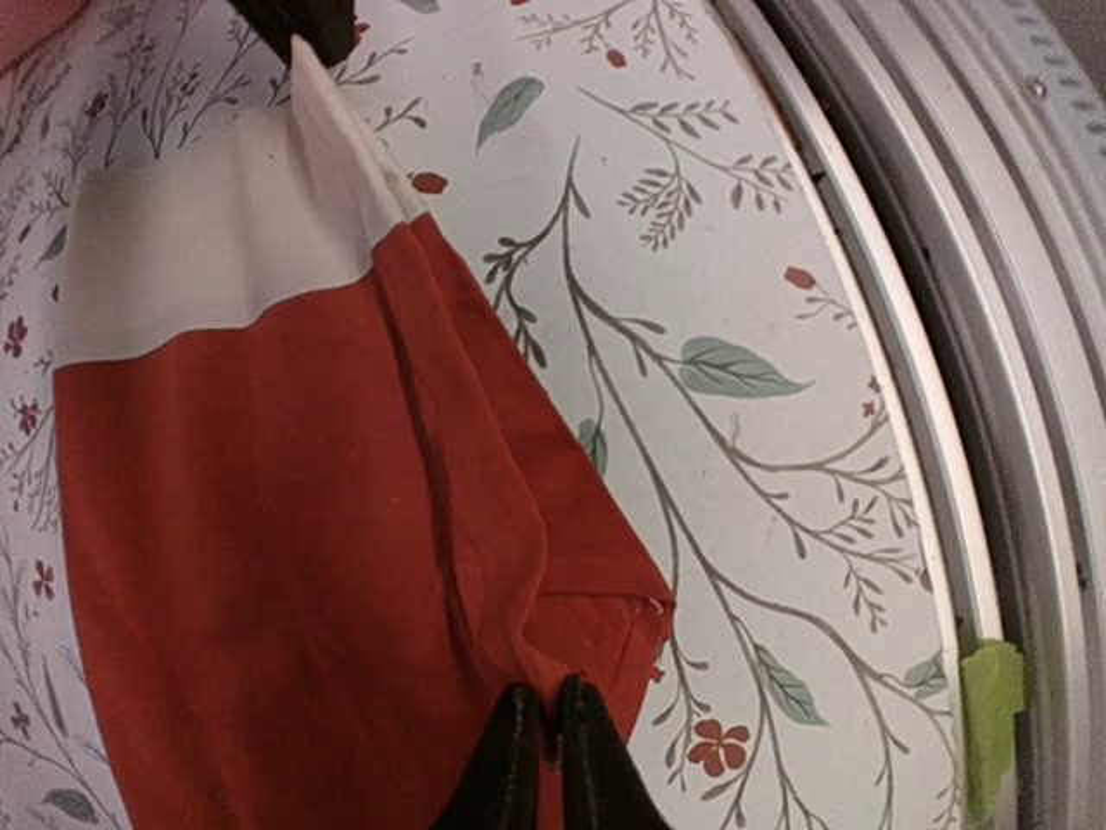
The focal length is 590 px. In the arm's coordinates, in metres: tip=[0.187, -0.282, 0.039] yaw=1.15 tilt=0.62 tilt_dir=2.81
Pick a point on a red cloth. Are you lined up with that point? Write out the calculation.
Red cloth: pixel (339, 523)
Where the gripper would land if it went straight down: (550, 705)
Error right in the picture ≈ -0.051 m
Error up in the picture ≈ 0.031 m
Picture right, in the arm's axes = (cos(yaw), sin(yaw)) = (cos(1.15), sin(1.15)) = (0.408, 0.913)
Picture up, in the arm's axes = (-sin(yaw), cos(yaw)) = (-0.913, 0.408)
Move = error right · picture right + error up · picture up = -0.051 · (0.408, 0.913) + 0.031 · (-0.913, 0.408) = (-0.049, -0.034) m
Goal = tip + move = (0.187, -0.282) + (-0.049, -0.034) = (0.138, -0.316) m
Distance to move = √((-0.049)² + (-0.034)²) = 0.060 m
Lined up (within 0.02 m)? 0.060 ≥ 0.02, so no
